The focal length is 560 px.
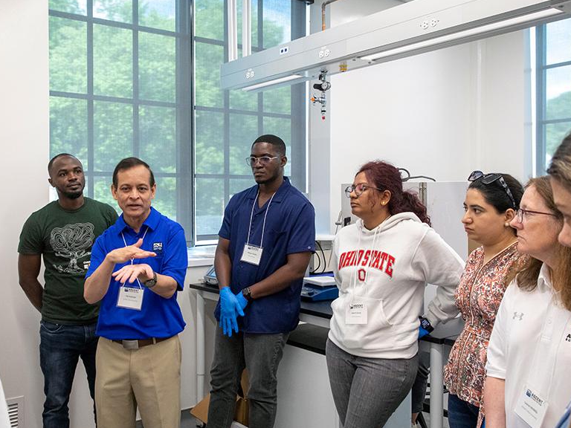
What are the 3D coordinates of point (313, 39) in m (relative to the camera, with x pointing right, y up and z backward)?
(0.12, 0.79, -2.62)

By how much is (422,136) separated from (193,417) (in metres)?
3.04

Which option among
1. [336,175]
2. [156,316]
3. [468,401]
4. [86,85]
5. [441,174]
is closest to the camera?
[468,401]

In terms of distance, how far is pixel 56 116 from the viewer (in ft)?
10.9

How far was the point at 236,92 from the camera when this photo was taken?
4117 millimetres

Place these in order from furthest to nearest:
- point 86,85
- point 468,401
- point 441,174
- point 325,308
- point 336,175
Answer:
point 441,174 > point 336,175 > point 86,85 > point 325,308 > point 468,401

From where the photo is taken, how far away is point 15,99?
2870mm

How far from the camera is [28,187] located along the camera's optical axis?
2892 mm

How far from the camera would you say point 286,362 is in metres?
2.84

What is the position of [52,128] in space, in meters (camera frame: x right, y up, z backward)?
(-1.40, 0.51, -3.31)

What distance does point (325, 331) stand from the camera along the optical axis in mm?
2956

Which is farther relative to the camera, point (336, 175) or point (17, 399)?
point (336, 175)

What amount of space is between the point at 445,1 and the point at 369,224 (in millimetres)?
853

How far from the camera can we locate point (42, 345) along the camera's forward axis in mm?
2636

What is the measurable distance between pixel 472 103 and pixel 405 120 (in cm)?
96

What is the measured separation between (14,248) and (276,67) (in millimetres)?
1633

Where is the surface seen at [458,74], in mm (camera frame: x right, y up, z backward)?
(1574, 1272, -5320)

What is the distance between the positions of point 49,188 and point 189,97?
128 centimetres

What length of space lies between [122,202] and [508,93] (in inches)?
163

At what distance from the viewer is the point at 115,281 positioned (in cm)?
216

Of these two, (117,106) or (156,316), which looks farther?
(117,106)

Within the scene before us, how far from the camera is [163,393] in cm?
213

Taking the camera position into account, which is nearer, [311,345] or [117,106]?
[311,345]
